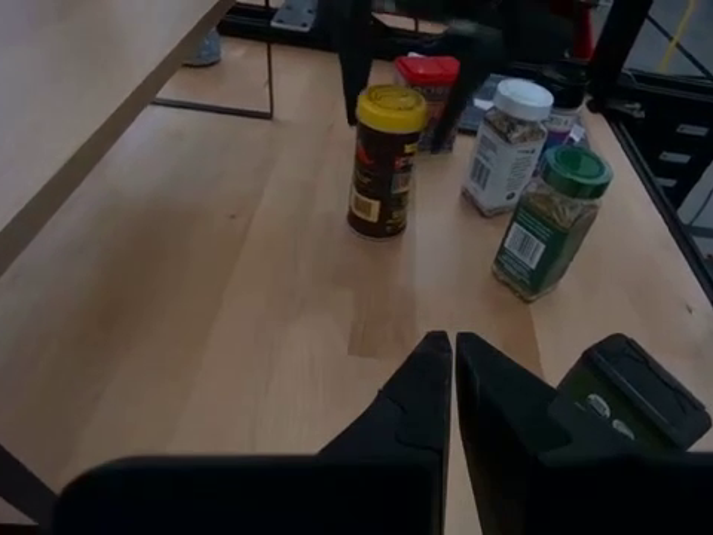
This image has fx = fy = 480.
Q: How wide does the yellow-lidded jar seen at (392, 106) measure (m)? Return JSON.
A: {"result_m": 0.041}
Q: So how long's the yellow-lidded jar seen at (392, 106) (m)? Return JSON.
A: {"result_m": 0.114}
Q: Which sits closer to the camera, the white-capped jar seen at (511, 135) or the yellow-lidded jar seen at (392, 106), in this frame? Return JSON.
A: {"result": "yellow-lidded jar"}
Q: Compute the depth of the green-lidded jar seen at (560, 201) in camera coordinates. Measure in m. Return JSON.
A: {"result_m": 0.304}
